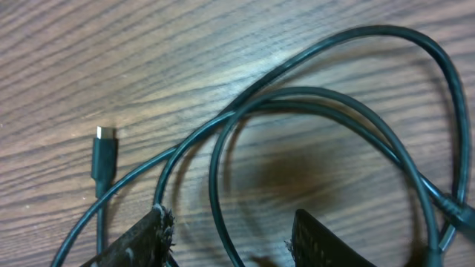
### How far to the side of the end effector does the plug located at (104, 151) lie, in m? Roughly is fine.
0.08 to the left

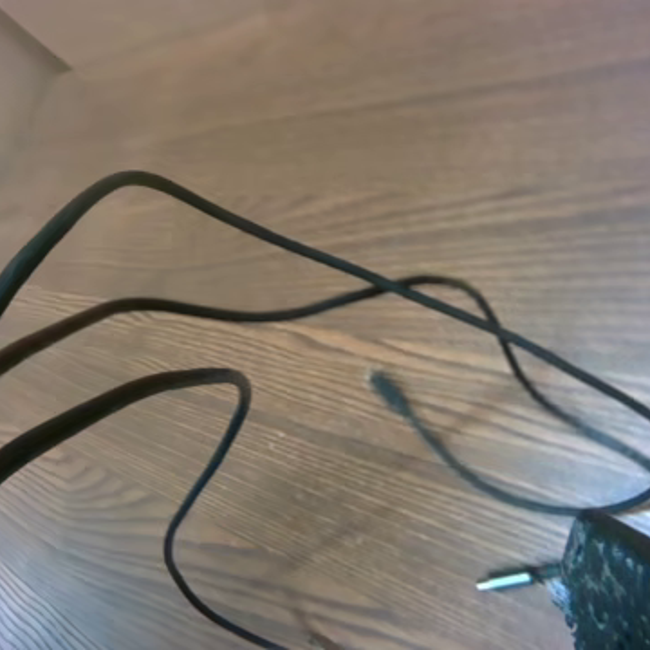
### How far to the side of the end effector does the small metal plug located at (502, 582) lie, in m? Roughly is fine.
0.12 to the right

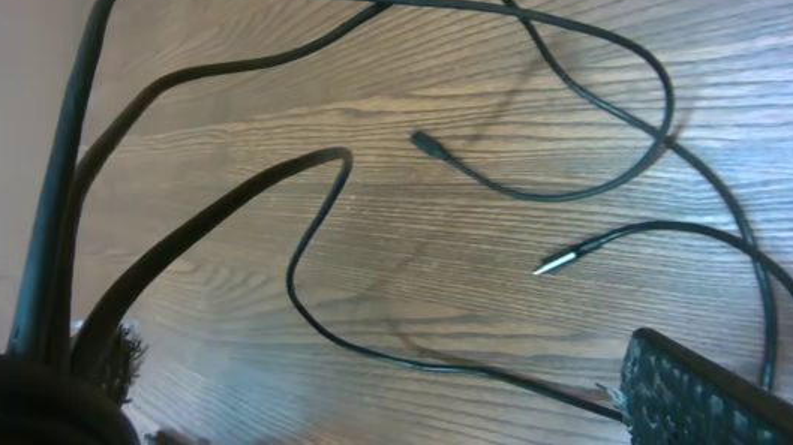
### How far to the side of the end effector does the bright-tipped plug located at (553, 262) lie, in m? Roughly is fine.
0.10 to the right

